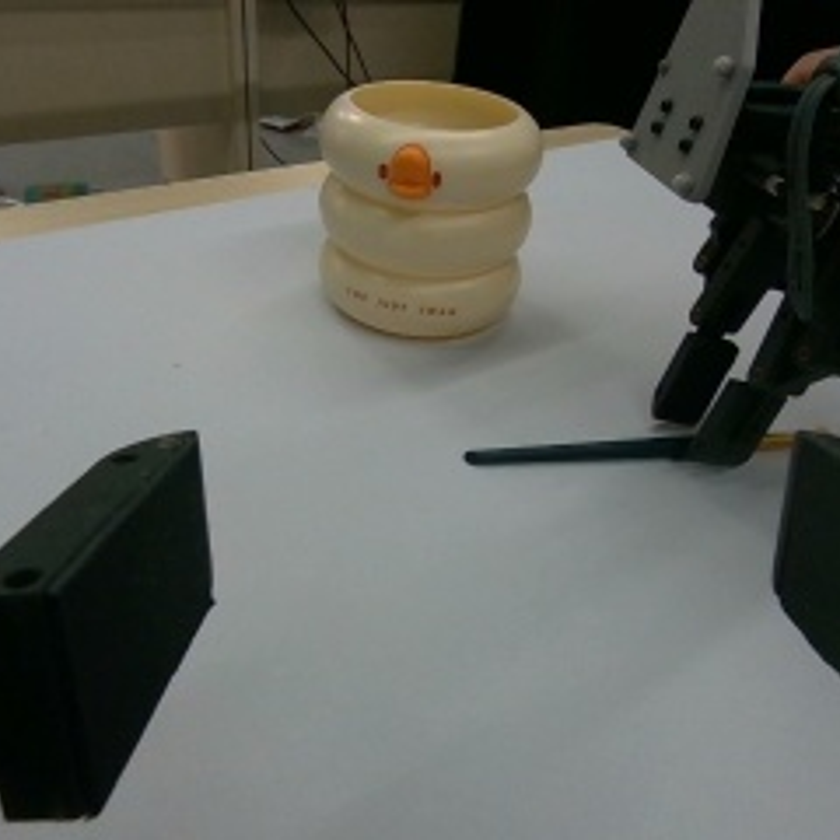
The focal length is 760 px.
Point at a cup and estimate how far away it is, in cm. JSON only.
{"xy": [432, 145], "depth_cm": 31.1}
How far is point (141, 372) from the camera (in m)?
0.331
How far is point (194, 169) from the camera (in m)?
1.819
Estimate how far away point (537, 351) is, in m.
0.373
